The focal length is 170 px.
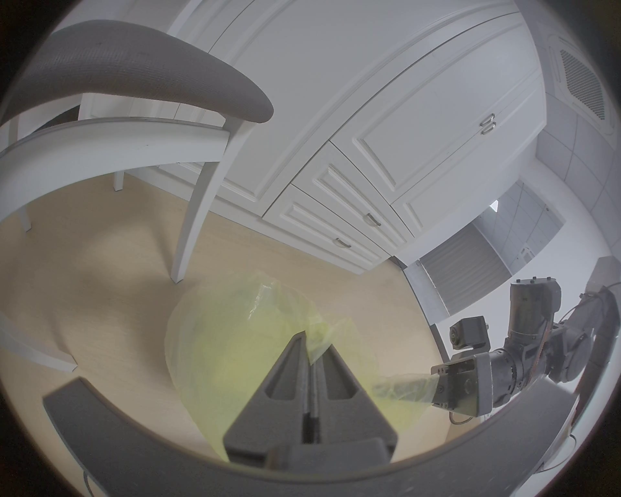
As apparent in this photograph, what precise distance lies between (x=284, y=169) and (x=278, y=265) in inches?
14.22

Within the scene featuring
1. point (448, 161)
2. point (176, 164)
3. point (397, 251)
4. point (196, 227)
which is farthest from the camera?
point (397, 251)

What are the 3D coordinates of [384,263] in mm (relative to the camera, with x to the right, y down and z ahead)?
(837, 164, 1814)

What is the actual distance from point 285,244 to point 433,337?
2.279 meters

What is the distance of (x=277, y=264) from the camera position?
2.171 ft

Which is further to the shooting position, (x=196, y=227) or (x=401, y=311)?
(x=401, y=311)

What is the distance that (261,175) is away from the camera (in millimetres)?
492

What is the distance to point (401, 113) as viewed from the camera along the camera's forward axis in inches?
15.16

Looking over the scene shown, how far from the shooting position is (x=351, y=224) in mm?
726

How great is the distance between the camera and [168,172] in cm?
40.2

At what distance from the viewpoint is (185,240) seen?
26.2 centimetres

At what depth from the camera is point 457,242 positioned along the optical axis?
4.924m

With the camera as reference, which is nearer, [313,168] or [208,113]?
[208,113]

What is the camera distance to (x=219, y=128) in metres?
0.149

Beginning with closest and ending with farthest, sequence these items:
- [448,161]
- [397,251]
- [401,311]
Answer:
[448,161]
[397,251]
[401,311]

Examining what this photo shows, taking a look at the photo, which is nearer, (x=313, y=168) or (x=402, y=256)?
(x=313, y=168)

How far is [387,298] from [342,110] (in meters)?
1.332

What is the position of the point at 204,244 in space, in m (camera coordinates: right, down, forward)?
(-0.335, -0.015, 0.478)

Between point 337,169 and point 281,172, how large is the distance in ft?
0.597

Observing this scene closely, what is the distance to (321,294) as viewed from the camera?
0.735 m

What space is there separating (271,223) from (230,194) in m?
0.197

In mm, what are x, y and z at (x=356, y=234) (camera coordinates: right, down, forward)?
(220, -69, 787)

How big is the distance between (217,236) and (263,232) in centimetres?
20.3
